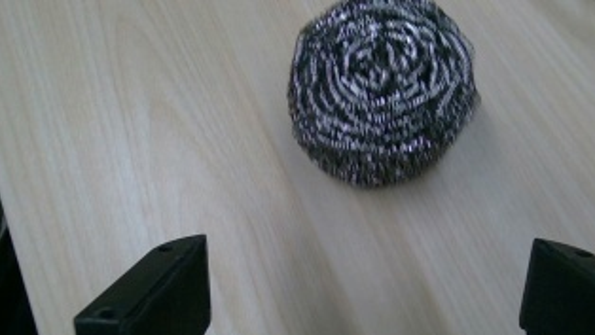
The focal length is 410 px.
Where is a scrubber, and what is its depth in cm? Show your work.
Position in the image: (383, 89)
Endpoints: (288, 93), (476, 93)
Apparent span = 476 − 288 = 188 px
Actual span ≈ 5.5 cm
Depth = focal length × actual span ÷ apparent span = 410 × 5.5 ÷ 188 = 12.0 cm
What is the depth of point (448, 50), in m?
0.12
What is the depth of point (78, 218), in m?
0.15
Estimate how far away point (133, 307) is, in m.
0.07
